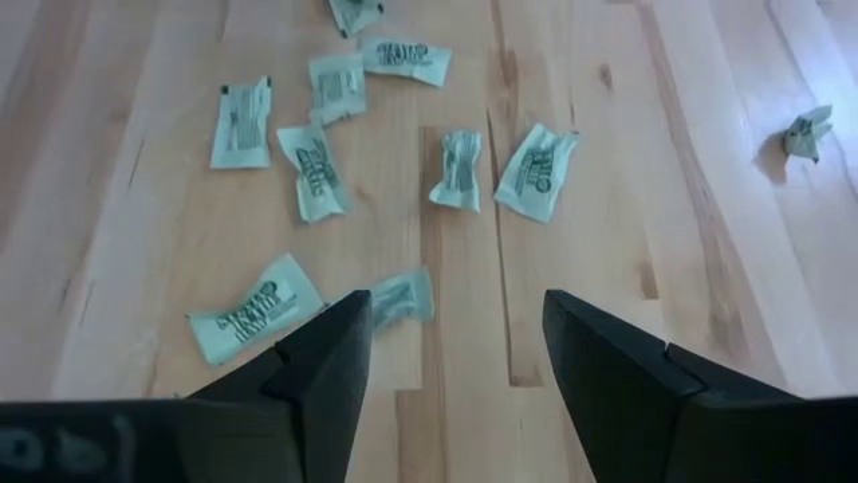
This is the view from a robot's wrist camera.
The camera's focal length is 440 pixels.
Horizontally in the camera view, the space between the stray packet @ column 534, row 173 and the pale green packet @ column 239, row 149 lies on which side of the pale green packet @ column 239, row 149, right or left? Answer: right
If this camera image were flipped horizontally once, which side of the pale green packet @ column 239, row 149 would the stray packet @ column 534, row 173 be on: left or right? Answer: left
